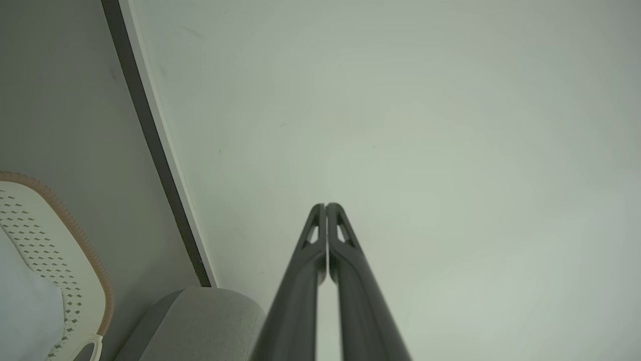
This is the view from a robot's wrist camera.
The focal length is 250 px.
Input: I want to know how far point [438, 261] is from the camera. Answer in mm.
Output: about 843 mm
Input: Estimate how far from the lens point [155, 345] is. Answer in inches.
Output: about 20.9 in
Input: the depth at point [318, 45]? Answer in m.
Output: about 0.530 m
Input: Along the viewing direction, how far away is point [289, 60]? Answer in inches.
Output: about 21.6 in
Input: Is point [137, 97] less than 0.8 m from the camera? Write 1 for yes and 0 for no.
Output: 1
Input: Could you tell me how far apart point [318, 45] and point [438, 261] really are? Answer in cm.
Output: about 76.7 cm
